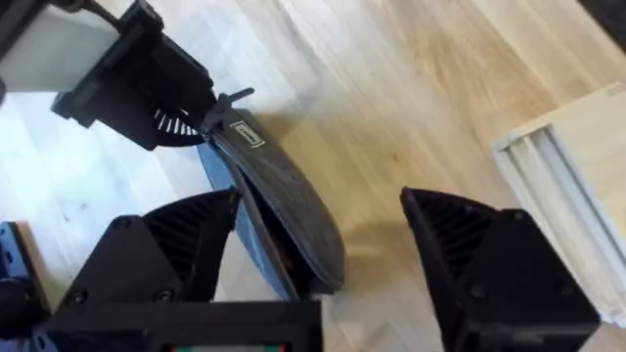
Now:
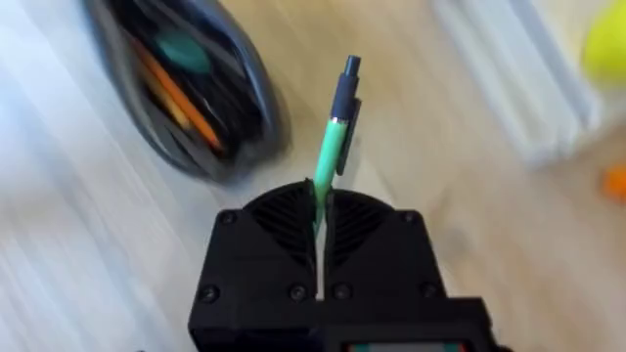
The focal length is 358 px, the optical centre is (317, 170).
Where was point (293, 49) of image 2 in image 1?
[358, 180]
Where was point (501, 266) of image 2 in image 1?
out of view
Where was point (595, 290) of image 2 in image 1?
out of view
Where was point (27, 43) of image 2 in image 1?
[144, 168]
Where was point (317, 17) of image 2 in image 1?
[380, 151]
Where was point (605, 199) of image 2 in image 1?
out of view
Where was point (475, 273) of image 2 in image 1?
out of view
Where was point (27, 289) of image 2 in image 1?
out of view
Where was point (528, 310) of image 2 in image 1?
out of view
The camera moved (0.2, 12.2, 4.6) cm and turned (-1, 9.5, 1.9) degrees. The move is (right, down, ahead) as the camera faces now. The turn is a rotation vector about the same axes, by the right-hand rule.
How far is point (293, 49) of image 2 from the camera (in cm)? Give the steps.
Same point in image 1: (358, 180)
Lens distortion: small
Without the rotation = (358, 180) rotated by (1, -9.5, -1.9) degrees = (299, 173)
Parallax in y = 173 - 49 = 124 px
Pixels from centre = 173 - 170 = 3 px
Depth = (focal length · move down - pixels from centre · move ahead) / parallax = (358 · 12.2 - 3 · 4.6) / 124 = (4367.6 - 13.8) / 124 = 4353.8 / 124 = 35.1 cm
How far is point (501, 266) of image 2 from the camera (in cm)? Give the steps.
Same point in image 1: out of view, so can't triangulate
Depth by eye ≈ 33.0 cm
